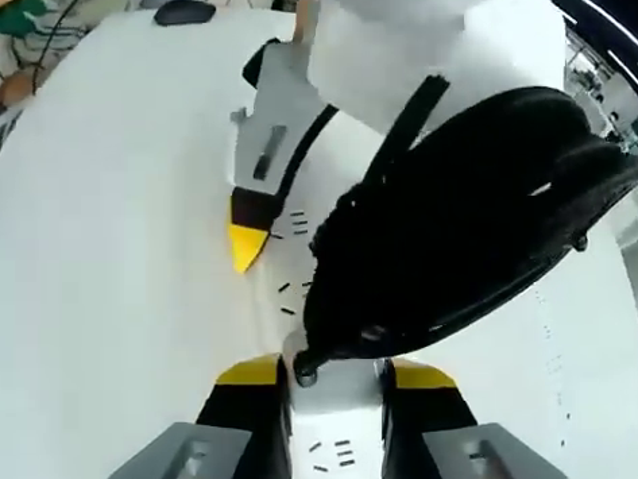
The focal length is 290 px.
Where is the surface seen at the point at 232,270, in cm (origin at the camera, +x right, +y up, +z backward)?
(-5.6, -2.0, -17.9)

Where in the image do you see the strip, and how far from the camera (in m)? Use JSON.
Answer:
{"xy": [286, 311], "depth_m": 0.150}

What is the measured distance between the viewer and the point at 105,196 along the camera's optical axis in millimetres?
173

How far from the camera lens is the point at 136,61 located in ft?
0.800

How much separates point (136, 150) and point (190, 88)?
94 mm

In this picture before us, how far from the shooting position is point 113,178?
0.181 meters

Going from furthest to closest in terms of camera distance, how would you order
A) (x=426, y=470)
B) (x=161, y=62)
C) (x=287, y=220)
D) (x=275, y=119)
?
(x=161, y=62), (x=287, y=220), (x=275, y=119), (x=426, y=470)

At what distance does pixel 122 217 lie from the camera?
171 mm

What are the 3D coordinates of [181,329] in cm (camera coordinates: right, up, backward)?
(-8.5, -5.5, -15.4)

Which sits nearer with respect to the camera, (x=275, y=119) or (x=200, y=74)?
(x=275, y=119)

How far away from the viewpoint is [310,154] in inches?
9.46

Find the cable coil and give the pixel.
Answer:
(474, 232)

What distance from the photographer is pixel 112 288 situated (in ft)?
0.492

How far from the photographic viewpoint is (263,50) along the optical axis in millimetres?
82

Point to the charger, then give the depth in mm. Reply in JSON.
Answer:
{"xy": [333, 435], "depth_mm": 122}

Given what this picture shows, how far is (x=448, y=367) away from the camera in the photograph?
0.185m

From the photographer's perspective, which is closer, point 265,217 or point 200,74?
point 265,217

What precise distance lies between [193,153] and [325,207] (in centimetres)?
12.2

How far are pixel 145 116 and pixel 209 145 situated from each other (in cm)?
8.0

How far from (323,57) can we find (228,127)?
0.198m
